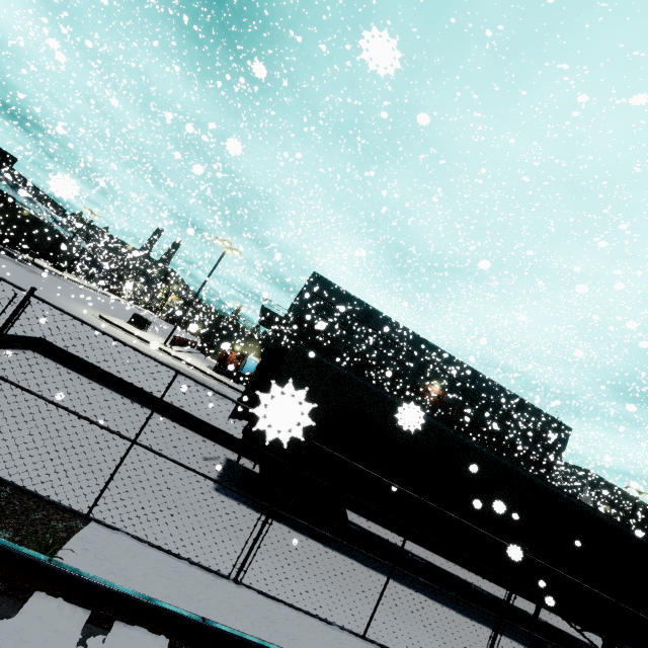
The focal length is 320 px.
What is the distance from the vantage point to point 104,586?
2904 millimetres

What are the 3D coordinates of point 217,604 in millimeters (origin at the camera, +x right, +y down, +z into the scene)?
(-1196, 3145, 3627)

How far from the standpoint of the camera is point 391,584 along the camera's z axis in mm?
7719

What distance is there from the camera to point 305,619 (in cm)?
430

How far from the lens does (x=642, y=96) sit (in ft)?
11.6

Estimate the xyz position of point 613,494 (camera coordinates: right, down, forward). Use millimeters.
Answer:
(57072, 33684, 63969)

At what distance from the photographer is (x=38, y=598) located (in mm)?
2701

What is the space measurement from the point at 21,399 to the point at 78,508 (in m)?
4.27

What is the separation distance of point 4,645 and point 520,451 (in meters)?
50.9

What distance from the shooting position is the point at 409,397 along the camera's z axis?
130 ft

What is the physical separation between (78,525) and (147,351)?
1874 centimetres

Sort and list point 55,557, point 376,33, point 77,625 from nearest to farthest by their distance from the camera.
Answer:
point 376,33 < point 77,625 < point 55,557

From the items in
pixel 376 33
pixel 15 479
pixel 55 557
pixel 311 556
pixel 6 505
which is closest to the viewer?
pixel 376 33

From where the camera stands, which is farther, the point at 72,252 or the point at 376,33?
the point at 72,252

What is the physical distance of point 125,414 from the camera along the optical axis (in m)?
9.10

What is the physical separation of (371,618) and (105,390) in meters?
9.60

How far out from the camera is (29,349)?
10070 mm

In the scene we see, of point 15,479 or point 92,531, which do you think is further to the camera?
point 15,479

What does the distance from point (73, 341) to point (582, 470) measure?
85.1 meters

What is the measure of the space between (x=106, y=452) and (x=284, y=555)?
4160mm

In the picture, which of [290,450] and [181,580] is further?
[290,450]

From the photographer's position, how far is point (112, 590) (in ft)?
9.56

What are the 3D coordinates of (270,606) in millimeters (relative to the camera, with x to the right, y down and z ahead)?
(-687, 3658, 4188)
